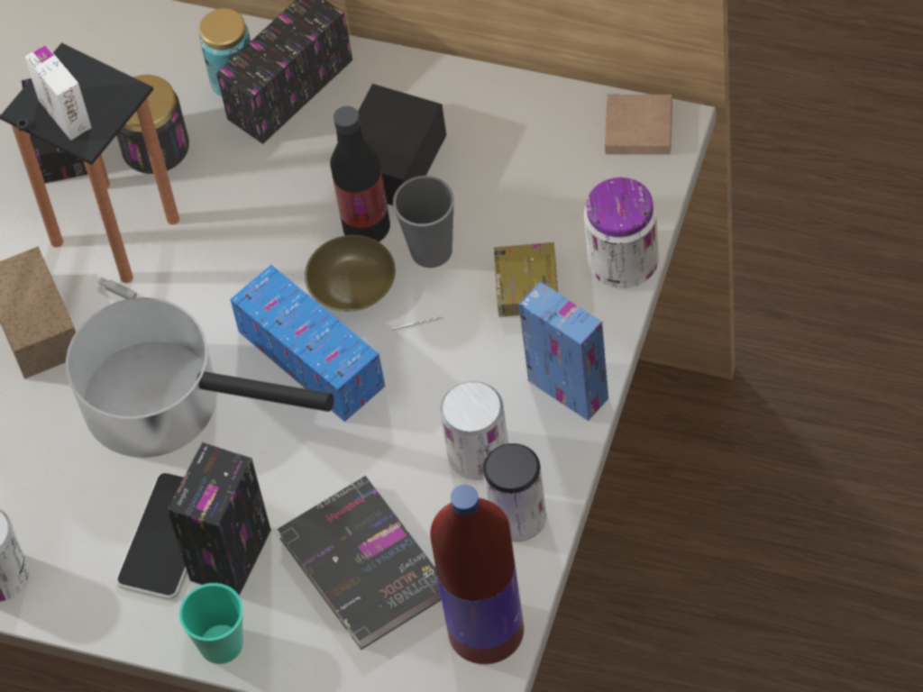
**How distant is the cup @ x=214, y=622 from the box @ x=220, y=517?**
0.17 m.

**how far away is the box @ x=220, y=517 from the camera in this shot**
3.71 m.

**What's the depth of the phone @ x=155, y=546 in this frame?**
3.88 m.

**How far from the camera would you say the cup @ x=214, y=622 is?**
3.82 m.

